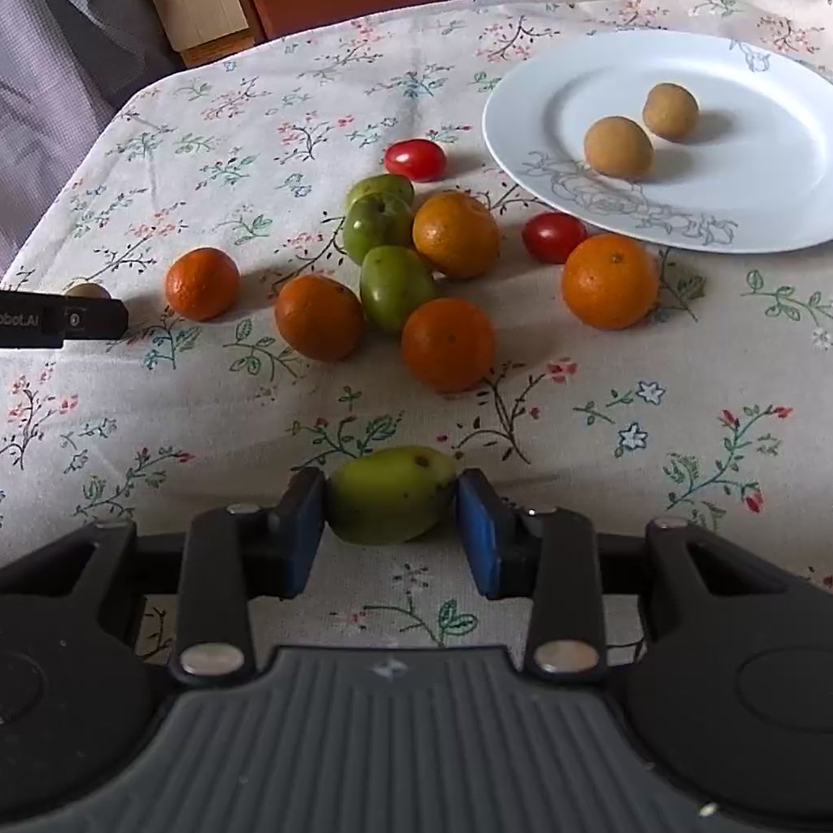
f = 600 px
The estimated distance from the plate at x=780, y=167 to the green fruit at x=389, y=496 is 23.5 centimeters.
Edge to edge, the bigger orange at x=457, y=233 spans 3.5 centimeters.
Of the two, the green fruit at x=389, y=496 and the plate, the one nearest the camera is the green fruit.
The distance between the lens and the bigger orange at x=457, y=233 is 21.7 centimeters.
